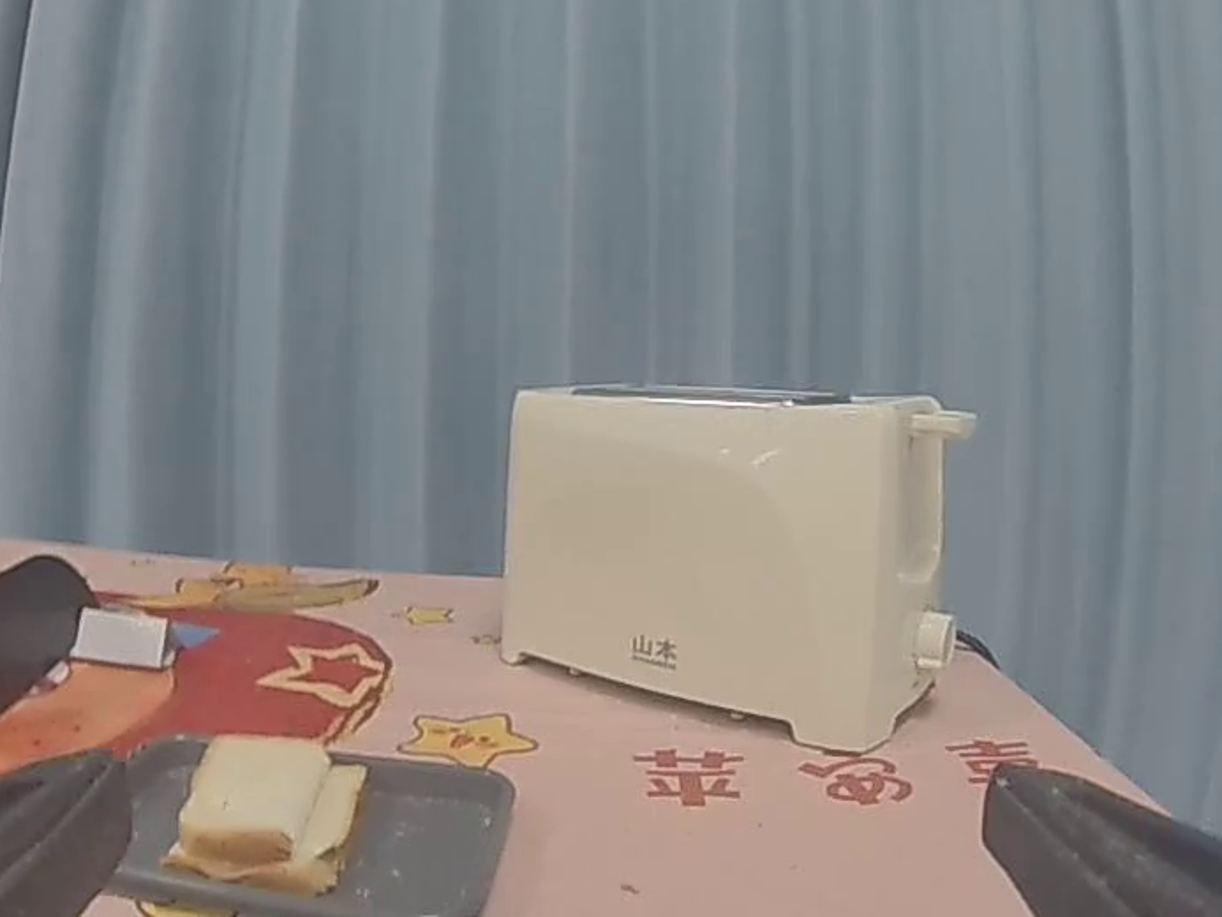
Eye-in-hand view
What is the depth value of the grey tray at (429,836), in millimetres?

310 millimetres

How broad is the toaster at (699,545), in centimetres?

15 centimetres

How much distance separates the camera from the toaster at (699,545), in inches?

17 inches

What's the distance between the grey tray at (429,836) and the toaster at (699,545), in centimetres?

19 centimetres

